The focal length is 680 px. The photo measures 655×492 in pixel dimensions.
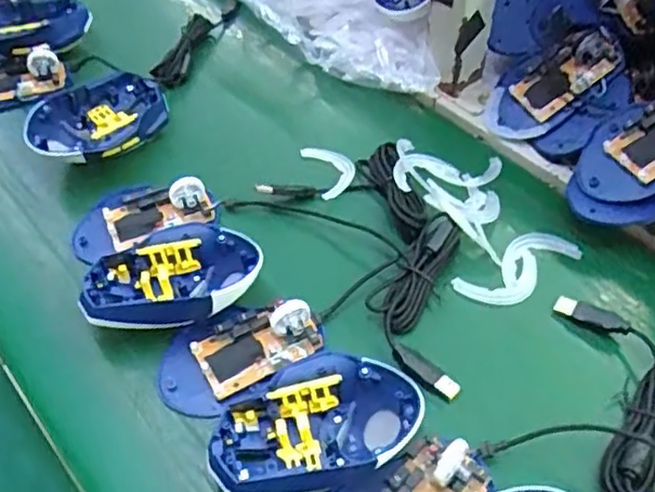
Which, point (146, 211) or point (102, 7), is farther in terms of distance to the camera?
point (102, 7)

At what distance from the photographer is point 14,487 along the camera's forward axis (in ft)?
1.27

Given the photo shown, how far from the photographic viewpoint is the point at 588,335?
1.507ft

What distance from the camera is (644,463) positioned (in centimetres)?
38.4

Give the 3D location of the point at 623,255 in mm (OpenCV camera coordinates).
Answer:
(209, 7, 493)

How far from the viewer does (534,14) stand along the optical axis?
23.40 inches

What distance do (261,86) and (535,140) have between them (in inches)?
9.99

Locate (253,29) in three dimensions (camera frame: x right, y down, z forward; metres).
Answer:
(-0.074, -0.218, 0.687)

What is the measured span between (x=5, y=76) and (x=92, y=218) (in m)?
0.21

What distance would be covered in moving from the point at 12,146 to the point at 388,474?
0.42m

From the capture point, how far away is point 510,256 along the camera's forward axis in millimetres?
495

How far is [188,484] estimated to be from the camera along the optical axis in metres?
0.40

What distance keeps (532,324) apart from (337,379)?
14.9 centimetres

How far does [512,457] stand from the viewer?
1.314 ft

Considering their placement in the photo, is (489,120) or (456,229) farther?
(489,120)

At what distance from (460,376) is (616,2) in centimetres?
31.5

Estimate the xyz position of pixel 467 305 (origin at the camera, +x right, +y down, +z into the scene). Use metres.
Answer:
(0.096, 0.041, 0.475)

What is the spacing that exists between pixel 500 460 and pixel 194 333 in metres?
0.21

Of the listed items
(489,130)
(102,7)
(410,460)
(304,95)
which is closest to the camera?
(410,460)

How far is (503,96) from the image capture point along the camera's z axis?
578 millimetres

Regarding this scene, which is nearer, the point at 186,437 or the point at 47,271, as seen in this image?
the point at 186,437

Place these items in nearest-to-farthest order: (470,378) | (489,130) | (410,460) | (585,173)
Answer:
(410,460) → (470,378) → (585,173) → (489,130)

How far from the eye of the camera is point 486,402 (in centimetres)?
43.7
